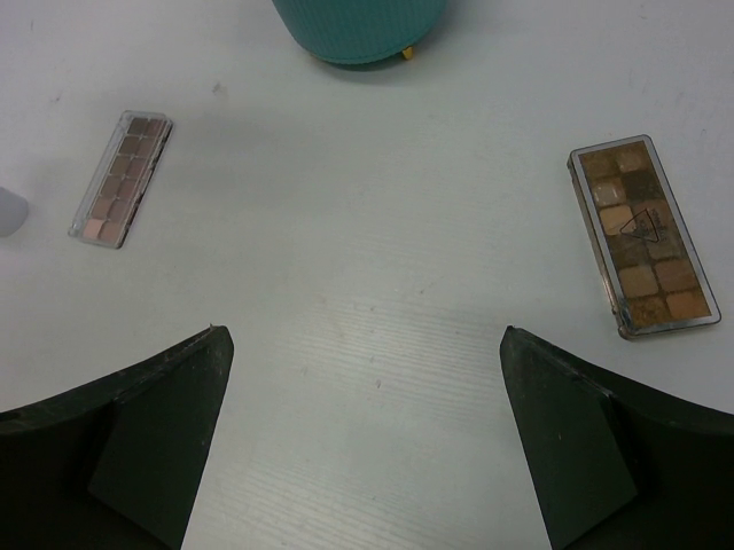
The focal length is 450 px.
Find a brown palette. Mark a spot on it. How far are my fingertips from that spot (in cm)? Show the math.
Where the fingertips would meet: at (363, 336), depth ≈ 14.9 cm
Brown palette: at (642, 238), depth ≈ 27.9 cm
Ahead = object depth - fingertip depth = 27.9 - 14.9 = 13.0 cm
Right of the fingertips ≈ 17.4 cm
Down from the fingertips ≈ -4.2 cm
Distance = sqrt(ahead^2 + right^2 + down^2) = sqrt(13.0^2 + 17.4^2 + (-4.2)^2) = 22.1 cm
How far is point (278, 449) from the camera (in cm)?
29.9
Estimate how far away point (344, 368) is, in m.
0.306
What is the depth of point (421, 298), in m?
0.308
